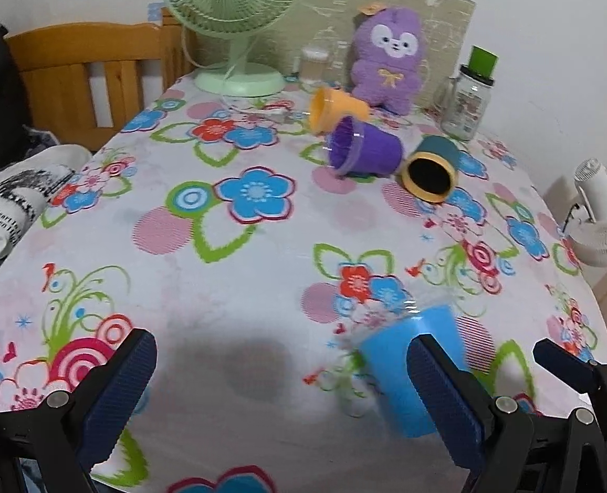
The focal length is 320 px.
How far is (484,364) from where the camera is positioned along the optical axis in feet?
0.766

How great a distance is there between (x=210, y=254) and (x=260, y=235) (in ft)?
0.161

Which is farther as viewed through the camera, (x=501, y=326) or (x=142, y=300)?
(x=501, y=326)

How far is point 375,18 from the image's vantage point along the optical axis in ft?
1.606

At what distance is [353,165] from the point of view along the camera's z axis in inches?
13.60

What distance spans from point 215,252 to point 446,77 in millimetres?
639

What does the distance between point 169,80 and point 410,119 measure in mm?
518

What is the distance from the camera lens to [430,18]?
1.663 ft

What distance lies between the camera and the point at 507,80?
1.871 feet

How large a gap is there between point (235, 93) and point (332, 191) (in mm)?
291

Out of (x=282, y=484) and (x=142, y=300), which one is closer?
(x=282, y=484)

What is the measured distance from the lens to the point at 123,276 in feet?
0.759

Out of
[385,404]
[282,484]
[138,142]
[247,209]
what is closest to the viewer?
[282,484]

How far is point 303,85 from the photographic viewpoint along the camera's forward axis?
59.2 cm

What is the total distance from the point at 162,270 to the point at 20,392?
0.155 meters

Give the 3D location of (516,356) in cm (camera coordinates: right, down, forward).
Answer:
(20.2, 10.2, 24.2)

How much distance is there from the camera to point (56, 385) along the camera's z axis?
0.517 feet

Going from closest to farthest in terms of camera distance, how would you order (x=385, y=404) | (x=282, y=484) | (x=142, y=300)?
(x=282, y=484) → (x=385, y=404) → (x=142, y=300)

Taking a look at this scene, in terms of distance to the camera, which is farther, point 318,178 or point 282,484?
point 318,178

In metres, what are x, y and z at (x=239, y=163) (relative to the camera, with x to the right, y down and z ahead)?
(-0.074, -0.097, 0.364)

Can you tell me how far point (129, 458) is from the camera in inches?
5.64

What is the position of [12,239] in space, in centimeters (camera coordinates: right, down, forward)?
(-41.1, -0.8, 32.0)

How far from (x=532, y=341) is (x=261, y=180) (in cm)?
33.7
